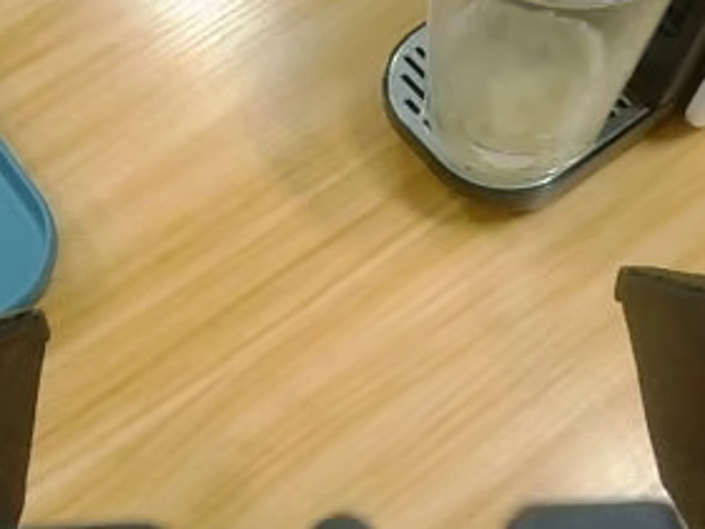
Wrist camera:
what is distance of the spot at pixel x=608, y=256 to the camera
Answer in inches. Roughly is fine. 11
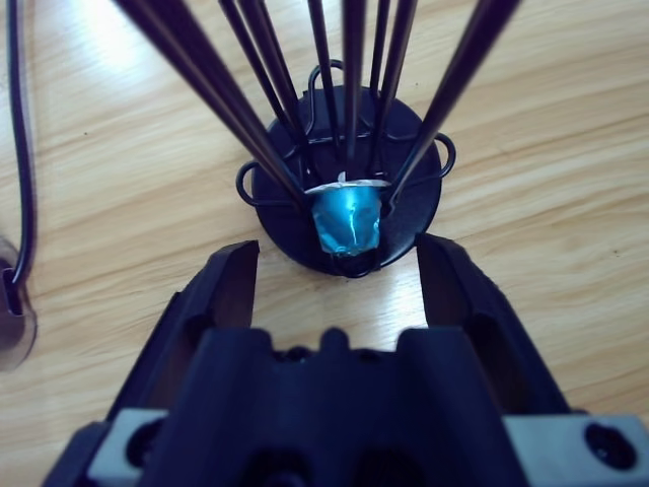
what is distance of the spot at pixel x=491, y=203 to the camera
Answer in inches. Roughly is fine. 7
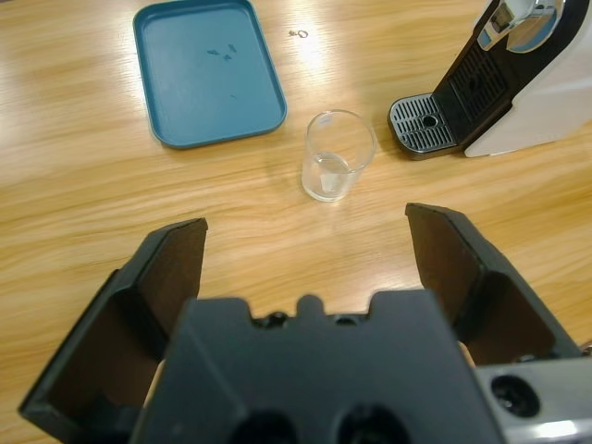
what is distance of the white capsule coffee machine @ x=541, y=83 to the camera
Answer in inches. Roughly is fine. 10
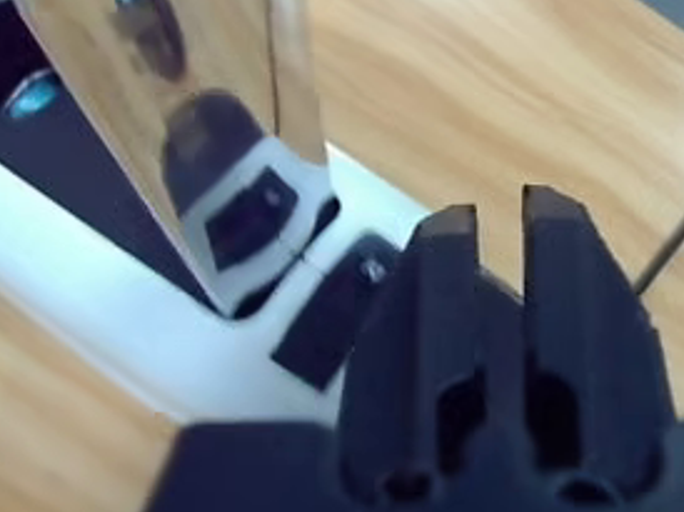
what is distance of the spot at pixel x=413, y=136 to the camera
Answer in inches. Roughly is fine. 19
